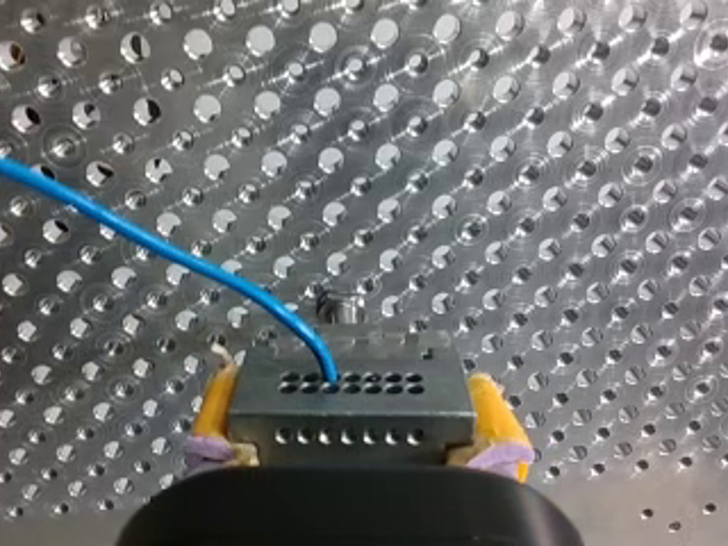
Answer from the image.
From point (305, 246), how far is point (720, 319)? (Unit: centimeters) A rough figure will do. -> Close to 17 centimeters.
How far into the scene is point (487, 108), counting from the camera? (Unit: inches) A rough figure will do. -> 9 inches from the camera.
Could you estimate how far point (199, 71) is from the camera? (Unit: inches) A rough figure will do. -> 9 inches, roughly.
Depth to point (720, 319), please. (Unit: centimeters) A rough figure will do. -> Close to 28 centimeters.
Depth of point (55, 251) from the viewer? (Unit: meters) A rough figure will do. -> 0.25 meters.
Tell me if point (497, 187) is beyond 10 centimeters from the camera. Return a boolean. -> True
